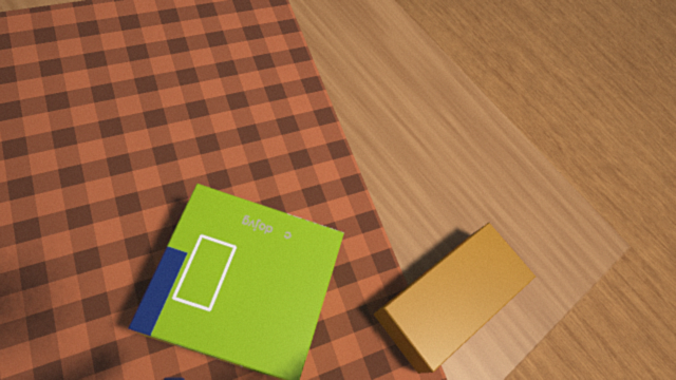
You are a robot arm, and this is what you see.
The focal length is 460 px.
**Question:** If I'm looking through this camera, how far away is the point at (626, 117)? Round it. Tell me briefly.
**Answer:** Estimated at 67 inches.

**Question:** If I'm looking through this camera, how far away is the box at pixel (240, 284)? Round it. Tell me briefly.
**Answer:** Estimated at 11 inches.

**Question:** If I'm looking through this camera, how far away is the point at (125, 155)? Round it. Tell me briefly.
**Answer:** Estimated at 13 inches.

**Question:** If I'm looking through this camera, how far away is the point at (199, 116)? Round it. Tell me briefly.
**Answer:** Estimated at 14 inches.

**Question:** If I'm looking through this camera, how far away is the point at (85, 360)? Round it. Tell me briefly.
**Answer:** Estimated at 11 inches.

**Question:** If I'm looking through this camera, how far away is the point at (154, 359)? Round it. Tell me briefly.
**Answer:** Estimated at 12 inches.

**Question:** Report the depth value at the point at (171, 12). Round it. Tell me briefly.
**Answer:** Depth: 16 inches.

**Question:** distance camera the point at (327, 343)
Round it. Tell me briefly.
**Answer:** 12 inches.

